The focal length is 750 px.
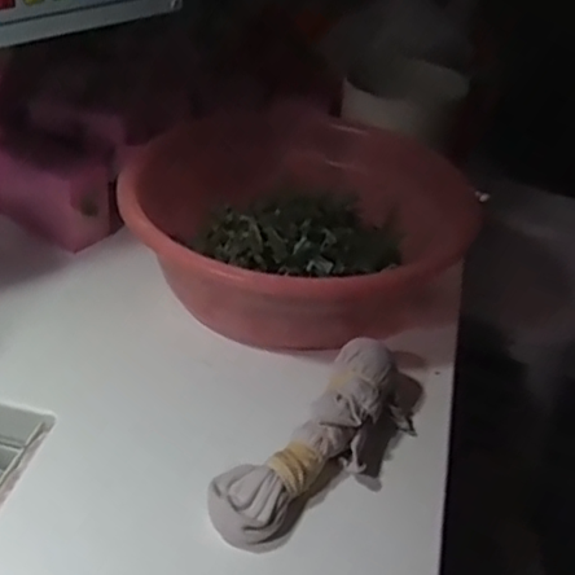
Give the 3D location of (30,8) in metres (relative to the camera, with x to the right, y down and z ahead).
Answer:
(-0.153, -0.166, 0.444)

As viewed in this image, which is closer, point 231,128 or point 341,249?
point 341,249

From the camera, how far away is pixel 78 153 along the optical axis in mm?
652

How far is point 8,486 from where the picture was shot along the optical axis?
438mm

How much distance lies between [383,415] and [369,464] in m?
0.035

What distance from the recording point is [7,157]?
2.105 feet

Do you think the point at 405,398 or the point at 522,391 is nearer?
the point at 405,398

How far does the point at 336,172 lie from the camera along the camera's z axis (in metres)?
0.663

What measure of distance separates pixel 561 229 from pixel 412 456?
0.377 meters

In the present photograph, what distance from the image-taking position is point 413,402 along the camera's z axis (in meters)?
0.518

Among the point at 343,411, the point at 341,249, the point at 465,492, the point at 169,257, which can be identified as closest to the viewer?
the point at 343,411

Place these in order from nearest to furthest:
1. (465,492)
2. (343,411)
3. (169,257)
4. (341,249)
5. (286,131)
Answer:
(343,411) → (169,257) → (341,249) → (286,131) → (465,492)

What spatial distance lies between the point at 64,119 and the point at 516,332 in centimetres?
44.8

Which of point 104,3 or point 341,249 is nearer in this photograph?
point 104,3

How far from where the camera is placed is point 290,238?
1.901 ft

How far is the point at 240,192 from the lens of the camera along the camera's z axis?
0.709m

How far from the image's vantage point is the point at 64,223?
0.629 meters

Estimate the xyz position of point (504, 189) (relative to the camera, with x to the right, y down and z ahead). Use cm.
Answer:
(22.9, -10.3, 81.0)

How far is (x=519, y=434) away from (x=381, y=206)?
285 millimetres

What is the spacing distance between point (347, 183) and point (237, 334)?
19.3 centimetres

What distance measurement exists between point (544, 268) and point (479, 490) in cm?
24.2

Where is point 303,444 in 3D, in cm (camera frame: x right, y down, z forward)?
(1.0, 9.4, 44.5)

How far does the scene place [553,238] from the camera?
76.4cm
